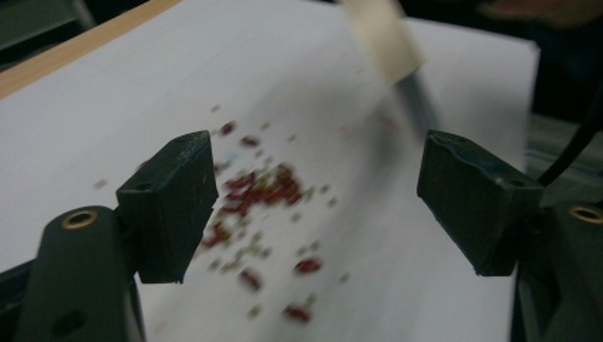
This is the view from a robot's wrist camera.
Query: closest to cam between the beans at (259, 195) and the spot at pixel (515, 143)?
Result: The beans at (259, 195)
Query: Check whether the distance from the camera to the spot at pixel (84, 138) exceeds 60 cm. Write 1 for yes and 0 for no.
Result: 0
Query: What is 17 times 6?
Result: It's 102.
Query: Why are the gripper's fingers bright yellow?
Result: They aren't; they're dark, nearly black.
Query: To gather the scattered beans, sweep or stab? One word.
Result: Sweep
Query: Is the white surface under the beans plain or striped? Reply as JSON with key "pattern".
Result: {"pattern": "plain"}
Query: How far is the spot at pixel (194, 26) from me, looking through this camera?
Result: About 43.2 cm
